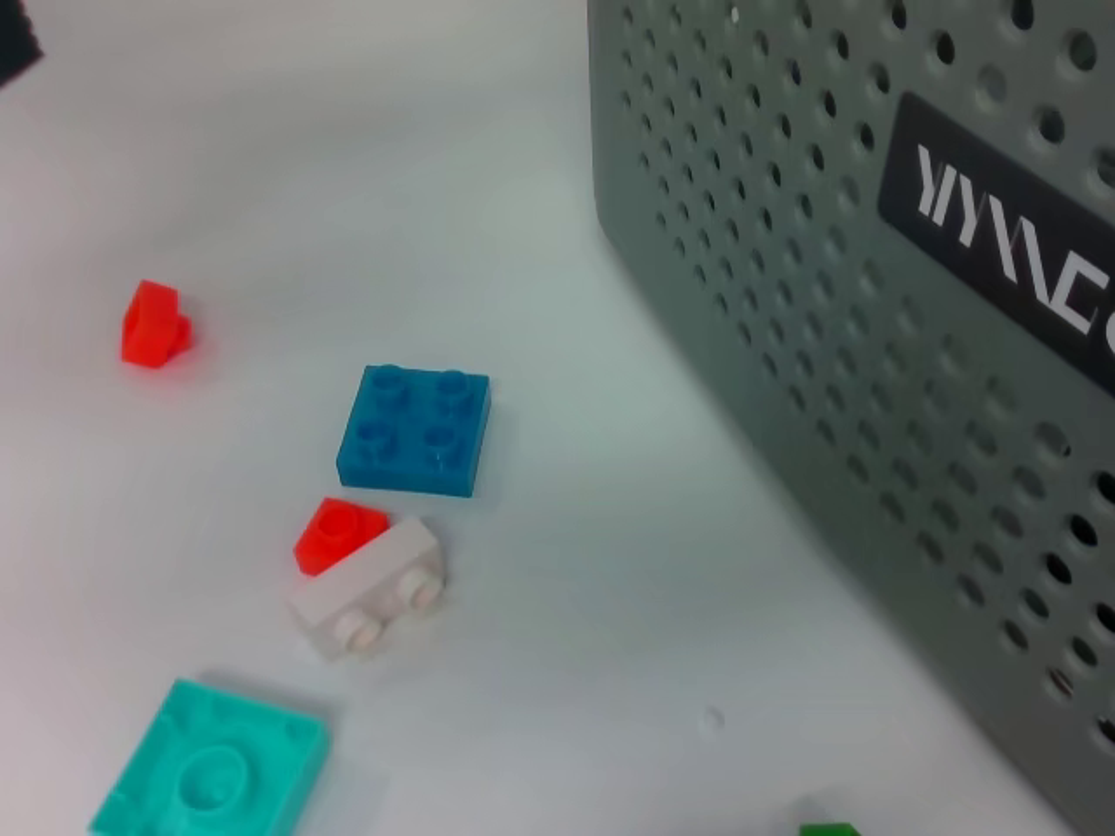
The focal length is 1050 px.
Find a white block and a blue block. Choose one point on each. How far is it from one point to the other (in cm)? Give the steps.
White block: at (342, 608), depth ≈ 21.4 cm
Blue block: at (227, 765), depth ≈ 19.5 cm
Gap across the image ≈ 3.0 cm
Depth gap = 21.4 − 19.5 = 1.9 cm
Straight-line distance = √(gap across the image² + depth gap²) = √(3.0² + 1.9²) = 3.6 cm
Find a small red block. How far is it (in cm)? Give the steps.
Pixel: (342, 526)
Opposite edges: (295, 554), (365, 508)
Apparent size = √((365 − 295)² + (554 − 508)²) = 84 px
Physical size ≈ 1.7 cm
Depth = focal length × physical size ÷ apparent size = 1050 × 1.7 ÷ 84 = 21.2 cm
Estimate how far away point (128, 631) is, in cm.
22.5
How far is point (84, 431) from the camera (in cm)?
26.1
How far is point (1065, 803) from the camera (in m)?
0.18
